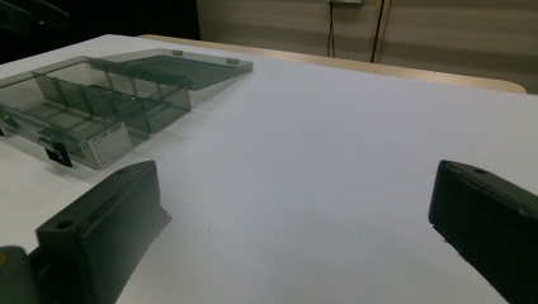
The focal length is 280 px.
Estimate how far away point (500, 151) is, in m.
0.242
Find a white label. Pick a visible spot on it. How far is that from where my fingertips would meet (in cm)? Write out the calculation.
Where the fingertips would meet: pixel (290, 167), depth ≈ 11.2 cm
White label: pixel (111, 145), depth ≈ 24.0 cm
Forward = object depth − fingertip depth = 24.0 − 11.2 = 12.8 cm
Right of the fingertips ≈ -14.7 cm
Down from the fingertips ≈ -1.2 cm
Total distance = √(forward² + right² + down²) = √(12.8² + (-14.7)² + (-1.2)²) = 19.5 cm
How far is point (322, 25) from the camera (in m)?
1.456
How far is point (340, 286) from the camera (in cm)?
15.3
